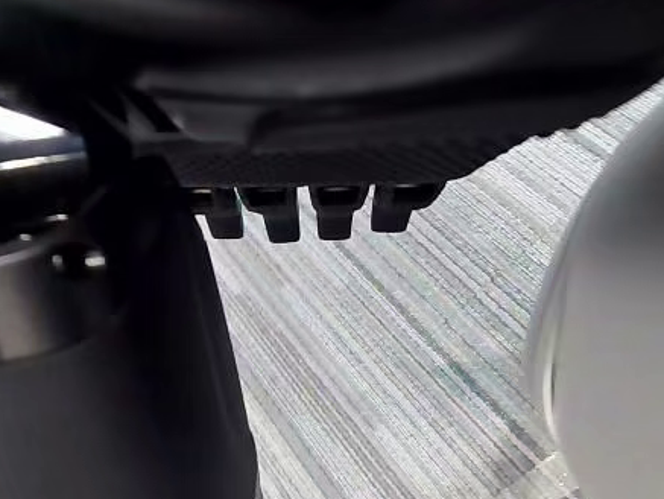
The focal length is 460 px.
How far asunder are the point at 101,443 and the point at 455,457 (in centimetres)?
59.4

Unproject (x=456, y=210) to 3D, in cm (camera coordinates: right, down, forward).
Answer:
(16.5, -5.0, 64.1)

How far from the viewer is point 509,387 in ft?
1.840

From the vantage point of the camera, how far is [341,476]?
0.607 m

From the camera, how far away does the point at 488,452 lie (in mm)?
551

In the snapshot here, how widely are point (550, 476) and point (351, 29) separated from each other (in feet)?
1.966

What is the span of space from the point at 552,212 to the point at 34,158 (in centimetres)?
61.8

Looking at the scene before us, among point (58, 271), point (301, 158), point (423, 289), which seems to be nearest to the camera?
point (58, 271)

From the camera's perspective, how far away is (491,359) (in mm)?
576

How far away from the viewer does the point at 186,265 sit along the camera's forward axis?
0.062 m

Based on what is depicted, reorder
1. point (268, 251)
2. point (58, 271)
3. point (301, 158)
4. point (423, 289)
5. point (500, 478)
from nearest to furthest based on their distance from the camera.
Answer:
point (58, 271)
point (301, 158)
point (500, 478)
point (423, 289)
point (268, 251)

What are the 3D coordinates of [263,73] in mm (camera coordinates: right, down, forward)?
(-7, -19, 51)

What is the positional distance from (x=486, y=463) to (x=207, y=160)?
1.924 ft

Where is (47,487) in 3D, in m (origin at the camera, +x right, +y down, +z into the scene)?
(-0.031, 0.026, 0.045)

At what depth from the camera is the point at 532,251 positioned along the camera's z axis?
589mm

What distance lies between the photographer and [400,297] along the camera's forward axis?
641 millimetres

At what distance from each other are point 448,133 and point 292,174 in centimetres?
2.5

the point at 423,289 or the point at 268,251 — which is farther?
the point at 268,251

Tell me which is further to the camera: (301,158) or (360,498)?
(360,498)

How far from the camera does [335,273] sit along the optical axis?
0.689m

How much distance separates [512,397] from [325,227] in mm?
506

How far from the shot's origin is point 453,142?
69 millimetres
